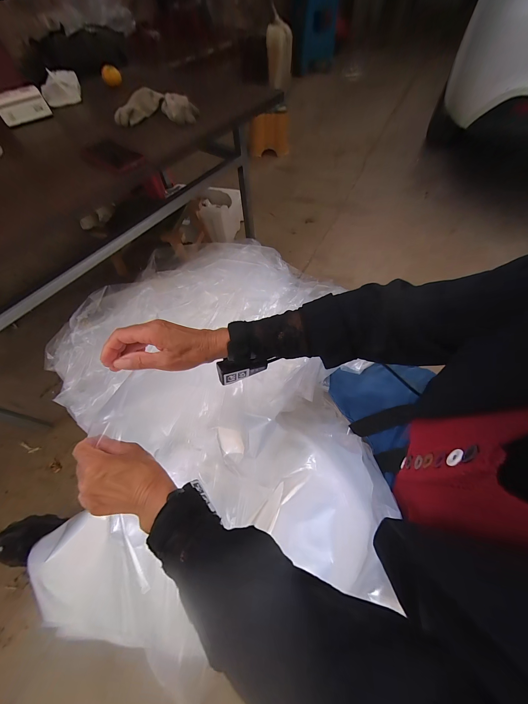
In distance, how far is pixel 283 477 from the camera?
1.492 ft

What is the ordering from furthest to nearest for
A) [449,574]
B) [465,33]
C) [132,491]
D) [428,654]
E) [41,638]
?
[465,33]
[41,638]
[132,491]
[449,574]
[428,654]

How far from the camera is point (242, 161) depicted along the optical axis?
0.907 meters

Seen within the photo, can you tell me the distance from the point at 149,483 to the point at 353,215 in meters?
1.423

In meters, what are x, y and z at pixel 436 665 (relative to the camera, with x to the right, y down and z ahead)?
(0.093, 0.170, 0.142)

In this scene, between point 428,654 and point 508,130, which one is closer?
point 428,654

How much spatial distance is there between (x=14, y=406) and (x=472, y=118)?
2.043m

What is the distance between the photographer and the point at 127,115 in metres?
0.670

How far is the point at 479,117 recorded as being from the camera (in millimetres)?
953

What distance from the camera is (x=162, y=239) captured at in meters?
0.940

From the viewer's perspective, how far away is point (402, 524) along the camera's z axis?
0.789 ft

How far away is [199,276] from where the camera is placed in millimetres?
695

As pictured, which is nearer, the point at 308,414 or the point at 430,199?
the point at 308,414

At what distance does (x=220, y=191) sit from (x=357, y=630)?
152.8 centimetres

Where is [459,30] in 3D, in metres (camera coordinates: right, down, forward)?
(1.051, -1.742, 1.315)

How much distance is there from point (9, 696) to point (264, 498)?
0.732 m

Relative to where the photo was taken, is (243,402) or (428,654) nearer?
(428,654)

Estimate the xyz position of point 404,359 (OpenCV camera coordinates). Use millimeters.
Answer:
(165, 8, 298)

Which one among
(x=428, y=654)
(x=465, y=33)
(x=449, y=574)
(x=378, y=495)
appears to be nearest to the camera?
(x=428, y=654)

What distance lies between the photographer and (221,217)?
1159 millimetres

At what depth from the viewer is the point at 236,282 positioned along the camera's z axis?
0.687 meters

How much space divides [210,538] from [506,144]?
5.087ft

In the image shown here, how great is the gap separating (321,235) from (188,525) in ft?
4.515
